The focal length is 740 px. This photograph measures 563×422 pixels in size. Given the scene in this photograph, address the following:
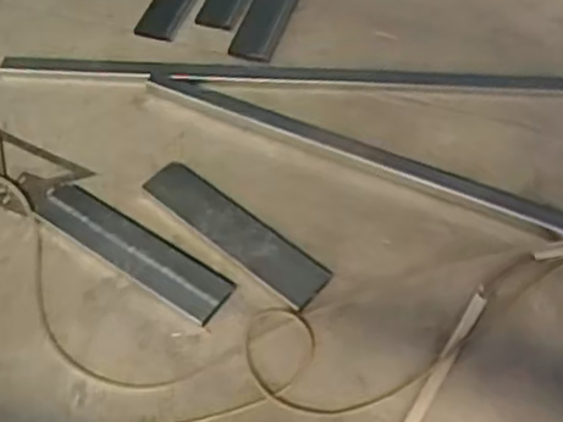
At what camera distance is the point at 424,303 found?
138.1 centimetres

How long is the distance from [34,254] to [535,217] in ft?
3.284

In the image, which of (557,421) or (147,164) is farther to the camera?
(147,164)

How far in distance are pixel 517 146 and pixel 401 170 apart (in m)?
0.257

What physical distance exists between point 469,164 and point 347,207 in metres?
0.285

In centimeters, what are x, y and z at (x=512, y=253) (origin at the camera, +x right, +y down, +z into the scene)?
(44.2, 8.1, 142.5)

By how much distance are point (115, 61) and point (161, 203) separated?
467mm

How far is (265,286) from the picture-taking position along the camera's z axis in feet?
4.613

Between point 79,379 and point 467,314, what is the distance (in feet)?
2.325

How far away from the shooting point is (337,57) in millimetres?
1734

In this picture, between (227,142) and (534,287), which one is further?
(227,142)

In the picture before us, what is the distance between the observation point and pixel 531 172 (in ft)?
5.124

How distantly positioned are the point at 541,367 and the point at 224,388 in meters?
0.557

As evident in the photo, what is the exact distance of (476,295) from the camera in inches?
54.31

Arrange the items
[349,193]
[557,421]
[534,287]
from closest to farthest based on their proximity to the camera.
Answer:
[557,421], [534,287], [349,193]

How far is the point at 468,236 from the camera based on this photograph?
146.0 centimetres

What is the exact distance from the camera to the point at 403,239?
1460mm

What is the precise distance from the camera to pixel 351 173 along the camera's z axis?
1.575 m

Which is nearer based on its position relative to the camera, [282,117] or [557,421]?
[557,421]

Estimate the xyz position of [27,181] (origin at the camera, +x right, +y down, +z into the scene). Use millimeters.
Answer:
(-537, -63, 1561)

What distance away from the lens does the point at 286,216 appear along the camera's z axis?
1.505 metres

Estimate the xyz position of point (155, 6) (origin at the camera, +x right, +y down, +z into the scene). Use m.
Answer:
(-0.304, -0.495, 1.791)

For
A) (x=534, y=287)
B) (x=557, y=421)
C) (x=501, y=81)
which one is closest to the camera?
(x=557, y=421)
